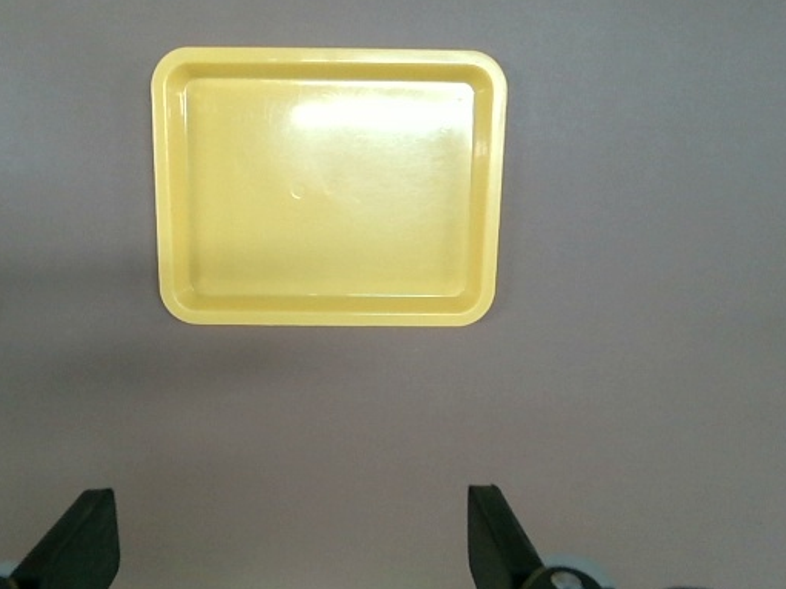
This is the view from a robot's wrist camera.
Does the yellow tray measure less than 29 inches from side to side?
yes
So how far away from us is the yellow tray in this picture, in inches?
23.5
